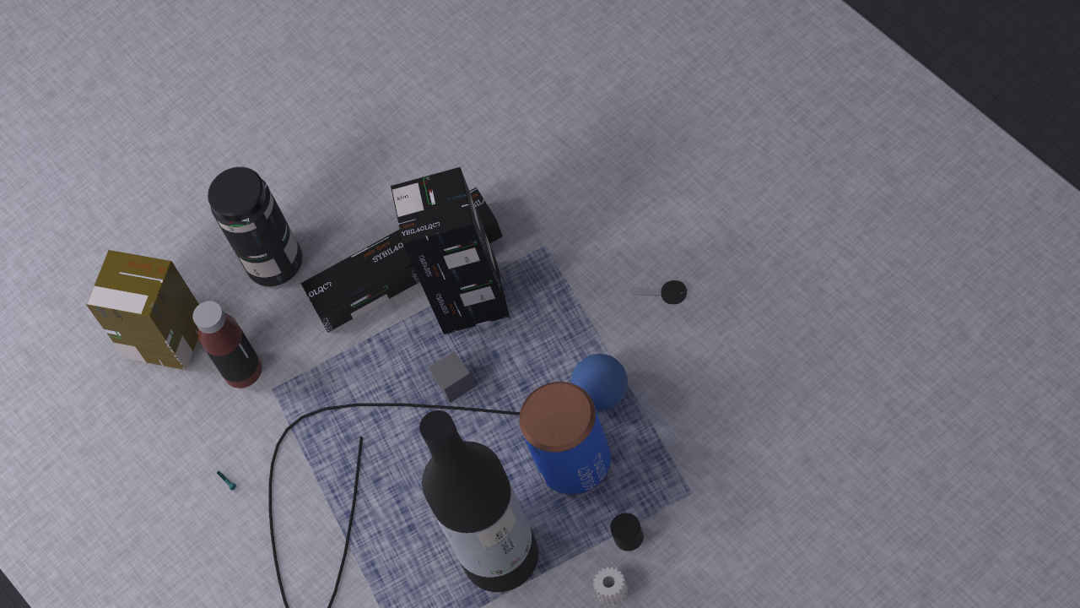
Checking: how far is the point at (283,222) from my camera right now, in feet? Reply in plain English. In camera coordinates, the point at (283,222) has a depth of 8.0 feet.
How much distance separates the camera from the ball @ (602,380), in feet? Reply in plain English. The distance between the lens and the ball @ (602,380) is 7.6 feet.
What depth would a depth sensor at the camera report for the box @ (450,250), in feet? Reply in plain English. From the viewpoint of this photo, the box @ (450,250) is 7.5 feet away.
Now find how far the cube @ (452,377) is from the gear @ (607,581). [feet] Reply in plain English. The gear @ (607,581) and the cube @ (452,377) are 0.9 feet apart.
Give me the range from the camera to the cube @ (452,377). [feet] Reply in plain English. The distance between the lens and the cube @ (452,377) is 7.8 feet.
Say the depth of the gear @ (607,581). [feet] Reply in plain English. Measured from the camera, the gear @ (607,581) is 7.4 feet away.
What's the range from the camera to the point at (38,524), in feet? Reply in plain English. Seen from the camera, the point at (38,524) lies at a depth of 7.9 feet.
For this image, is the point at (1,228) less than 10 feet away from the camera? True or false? true
